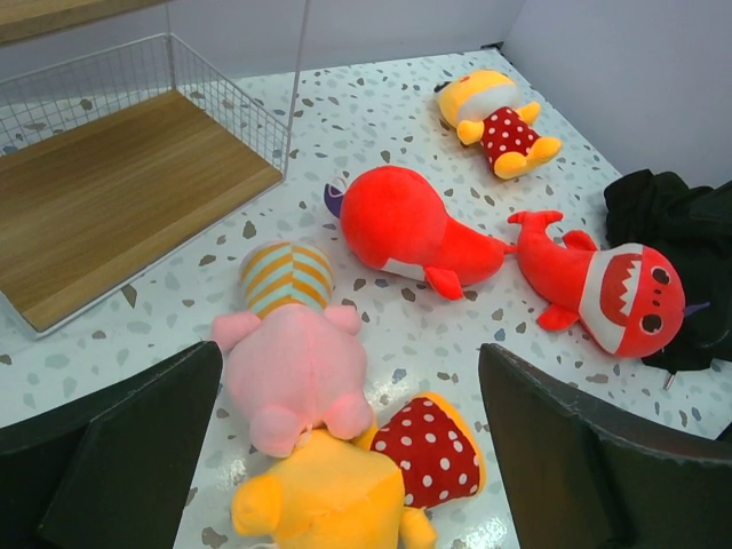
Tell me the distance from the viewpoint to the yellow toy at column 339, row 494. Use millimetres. Around 290mm
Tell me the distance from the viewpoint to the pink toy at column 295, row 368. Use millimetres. Around 328mm
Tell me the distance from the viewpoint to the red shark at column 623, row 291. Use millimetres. Around 475mm
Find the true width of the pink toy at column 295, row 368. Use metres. Around 0.107m
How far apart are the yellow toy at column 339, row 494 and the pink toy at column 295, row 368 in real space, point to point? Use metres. Around 0.091m
